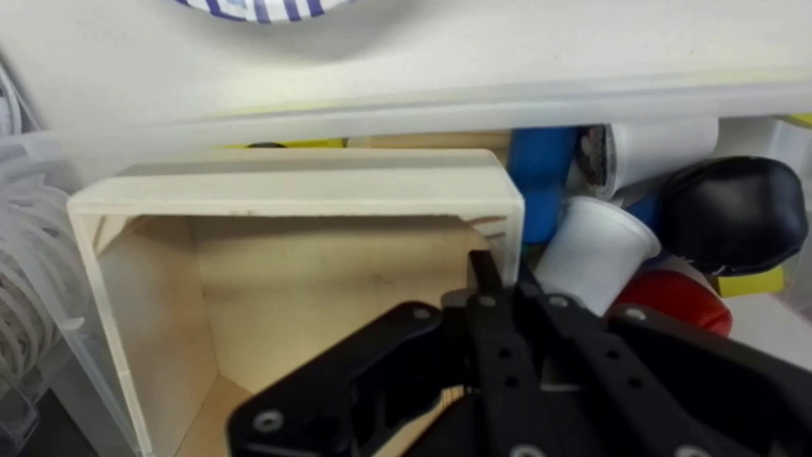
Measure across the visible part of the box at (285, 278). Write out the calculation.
Real size ≈ 14.6 cm
Edges: (106, 334), (523, 205)
Size in the image = sqrt((523 - 106)^2 + (334 - 205)^2) = 436 px
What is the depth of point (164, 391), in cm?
19.0
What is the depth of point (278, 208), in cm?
13.9
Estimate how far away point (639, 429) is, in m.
0.075
